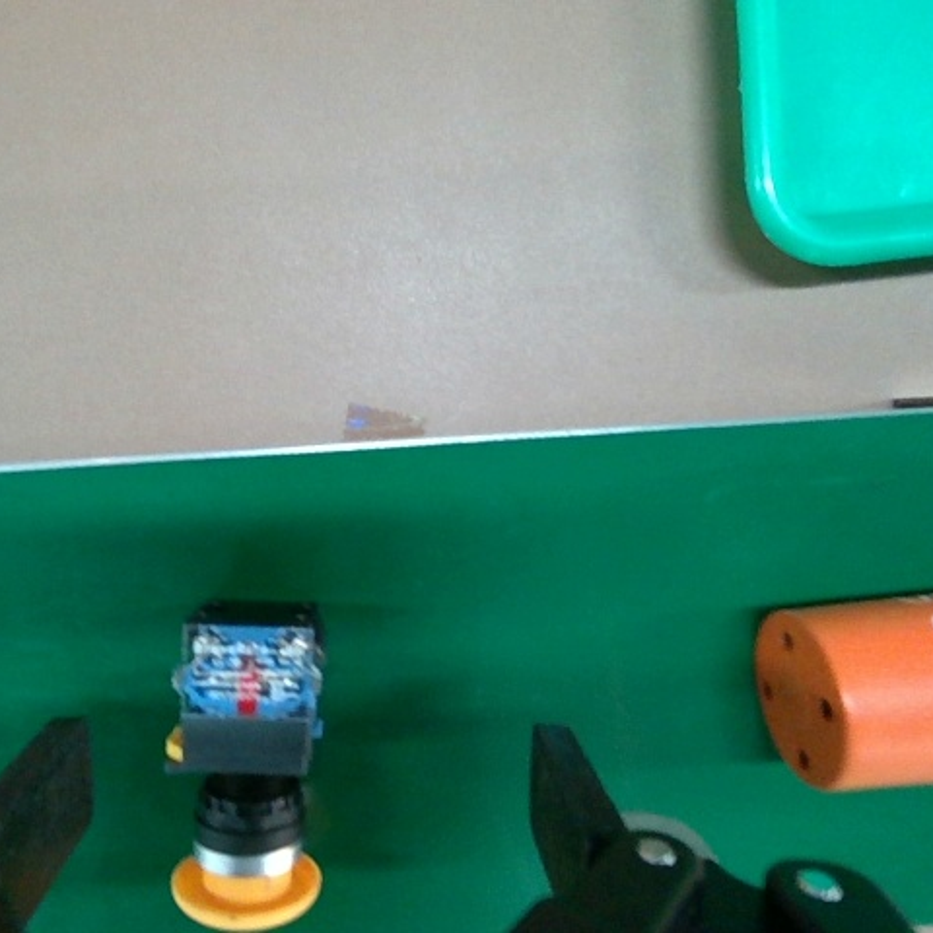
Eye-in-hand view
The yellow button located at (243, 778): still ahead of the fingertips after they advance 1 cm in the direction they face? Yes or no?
Yes
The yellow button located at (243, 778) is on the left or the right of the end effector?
Left, that's it.
